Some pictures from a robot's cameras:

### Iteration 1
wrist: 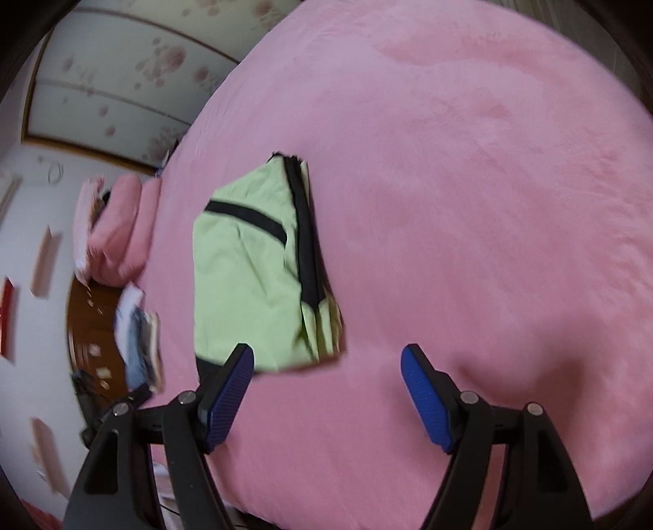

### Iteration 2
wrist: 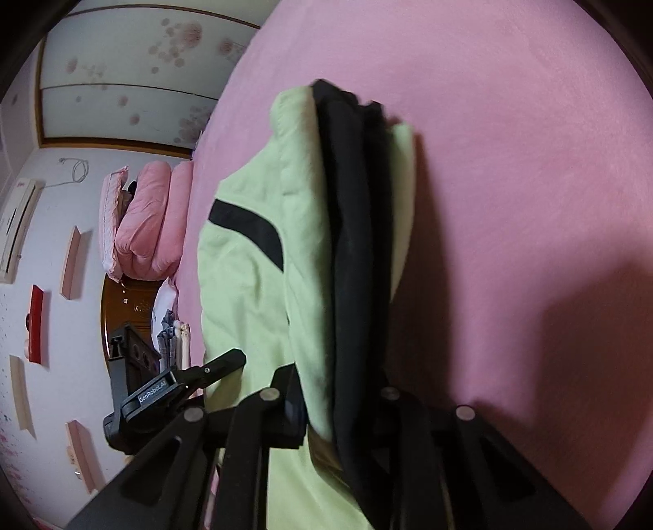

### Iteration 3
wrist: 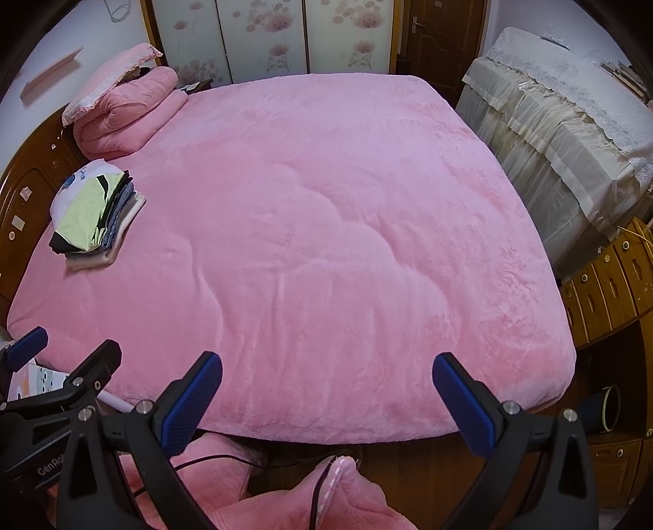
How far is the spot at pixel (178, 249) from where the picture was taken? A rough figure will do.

approximately 522 millimetres

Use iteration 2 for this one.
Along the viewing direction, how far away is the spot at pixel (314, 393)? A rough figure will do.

approximately 75 millimetres

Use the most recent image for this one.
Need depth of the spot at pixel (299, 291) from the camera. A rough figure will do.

approximately 455 millimetres

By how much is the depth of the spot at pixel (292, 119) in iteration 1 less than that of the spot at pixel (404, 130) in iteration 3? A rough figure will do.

385 millimetres

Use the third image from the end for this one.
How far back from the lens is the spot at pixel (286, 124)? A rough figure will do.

approximately 374 millimetres

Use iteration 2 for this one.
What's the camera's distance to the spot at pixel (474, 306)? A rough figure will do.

approximately 77 millimetres

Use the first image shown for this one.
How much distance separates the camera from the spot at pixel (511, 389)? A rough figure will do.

approximately 127 millimetres

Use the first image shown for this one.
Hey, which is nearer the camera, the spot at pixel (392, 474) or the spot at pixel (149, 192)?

the spot at pixel (392, 474)

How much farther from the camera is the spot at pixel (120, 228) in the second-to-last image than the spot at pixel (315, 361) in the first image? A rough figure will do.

672 millimetres

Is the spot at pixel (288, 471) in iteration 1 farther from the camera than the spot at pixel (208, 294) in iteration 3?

no

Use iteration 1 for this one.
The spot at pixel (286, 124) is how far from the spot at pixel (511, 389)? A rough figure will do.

approximately 469 millimetres

